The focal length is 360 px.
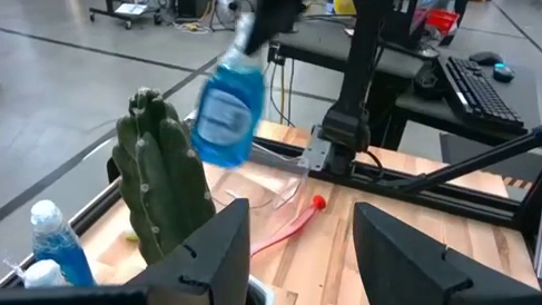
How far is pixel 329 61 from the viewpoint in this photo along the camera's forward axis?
1026 millimetres

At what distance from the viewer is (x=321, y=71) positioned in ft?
11.218

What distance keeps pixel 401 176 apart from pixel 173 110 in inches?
24.73

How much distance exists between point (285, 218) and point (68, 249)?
1.135 feet

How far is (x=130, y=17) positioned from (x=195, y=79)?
1.578m

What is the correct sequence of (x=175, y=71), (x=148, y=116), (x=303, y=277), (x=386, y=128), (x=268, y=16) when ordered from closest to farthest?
(x=148, y=116), (x=268, y=16), (x=303, y=277), (x=386, y=128), (x=175, y=71)

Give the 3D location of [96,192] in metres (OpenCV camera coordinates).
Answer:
(-0.930, 0.211, 1.920)

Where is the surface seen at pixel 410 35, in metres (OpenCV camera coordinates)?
(0.395, -0.333, 1.015)

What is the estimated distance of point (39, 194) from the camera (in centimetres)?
187.5

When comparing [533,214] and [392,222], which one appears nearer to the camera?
[392,222]

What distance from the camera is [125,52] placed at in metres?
3.517

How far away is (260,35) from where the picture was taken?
364mm

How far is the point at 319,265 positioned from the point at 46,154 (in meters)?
2.133

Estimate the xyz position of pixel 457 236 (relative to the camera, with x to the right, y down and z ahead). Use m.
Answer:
(0.340, 0.153, 0.647)

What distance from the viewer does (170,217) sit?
0.761 feet

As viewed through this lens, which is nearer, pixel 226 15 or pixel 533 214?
pixel 533 214

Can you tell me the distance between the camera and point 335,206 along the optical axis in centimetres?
69.1

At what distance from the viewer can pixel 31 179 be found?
6.427 feet

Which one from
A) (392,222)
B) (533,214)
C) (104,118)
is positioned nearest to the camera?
(392,222)

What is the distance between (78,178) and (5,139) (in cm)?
67.2

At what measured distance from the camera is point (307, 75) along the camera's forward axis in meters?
3.326

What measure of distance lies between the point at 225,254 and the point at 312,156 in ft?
2.307
